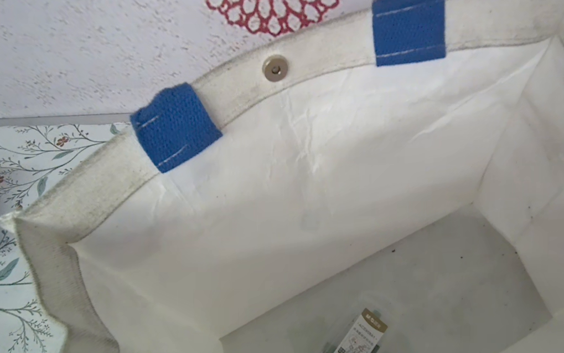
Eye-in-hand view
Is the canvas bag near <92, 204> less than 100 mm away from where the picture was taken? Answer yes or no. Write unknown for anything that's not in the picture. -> No.
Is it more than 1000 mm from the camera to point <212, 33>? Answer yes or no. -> No.
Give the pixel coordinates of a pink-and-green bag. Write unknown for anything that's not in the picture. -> unknown
